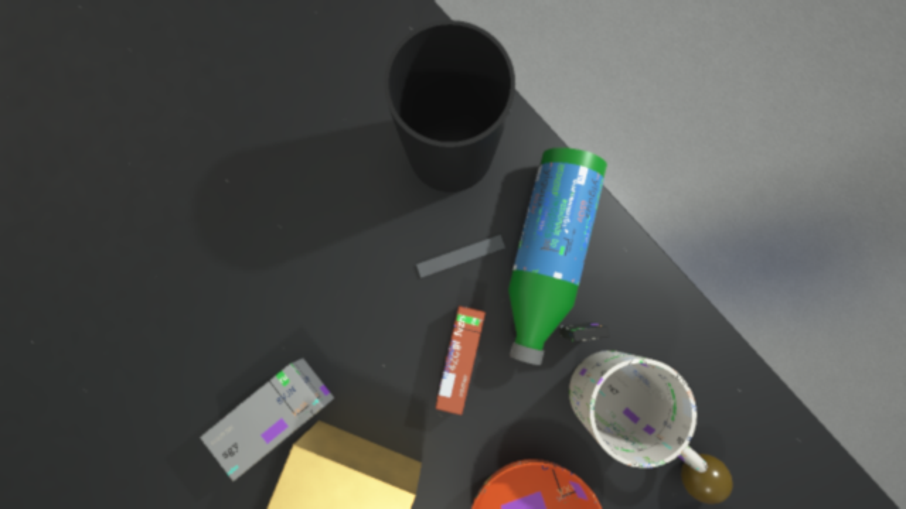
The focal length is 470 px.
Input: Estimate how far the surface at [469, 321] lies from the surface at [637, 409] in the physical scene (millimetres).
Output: 191
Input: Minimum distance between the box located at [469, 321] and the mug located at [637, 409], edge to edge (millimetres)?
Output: 100
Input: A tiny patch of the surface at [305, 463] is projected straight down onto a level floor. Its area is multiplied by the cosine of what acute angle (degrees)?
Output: 0
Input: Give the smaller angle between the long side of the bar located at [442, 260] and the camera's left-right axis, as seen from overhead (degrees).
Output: 20
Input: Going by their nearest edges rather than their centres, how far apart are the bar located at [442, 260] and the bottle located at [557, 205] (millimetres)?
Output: 19
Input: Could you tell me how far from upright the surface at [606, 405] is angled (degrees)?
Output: 90
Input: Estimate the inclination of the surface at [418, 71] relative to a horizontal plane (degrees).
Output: 89
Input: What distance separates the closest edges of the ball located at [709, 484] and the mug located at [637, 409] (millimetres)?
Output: 9
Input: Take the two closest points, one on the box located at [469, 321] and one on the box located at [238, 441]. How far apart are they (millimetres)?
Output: 103
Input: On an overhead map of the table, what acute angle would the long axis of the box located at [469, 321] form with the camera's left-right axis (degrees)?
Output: 77
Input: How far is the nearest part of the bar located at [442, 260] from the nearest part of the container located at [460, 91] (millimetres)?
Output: 57
